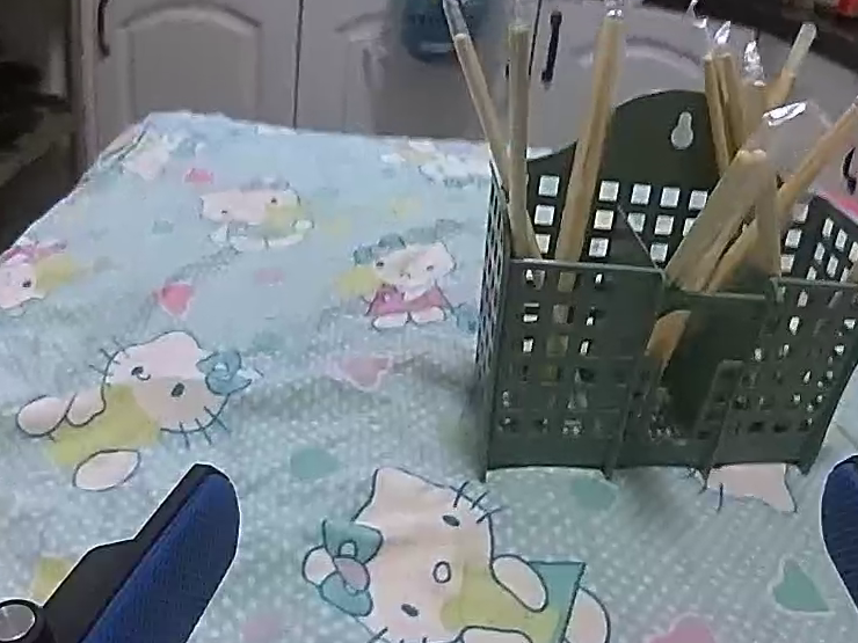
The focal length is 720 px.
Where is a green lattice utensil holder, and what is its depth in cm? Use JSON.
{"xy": [569, 392], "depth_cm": 29.8}
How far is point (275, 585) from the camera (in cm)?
23.4
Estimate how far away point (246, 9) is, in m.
1.109
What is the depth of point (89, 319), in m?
0.354
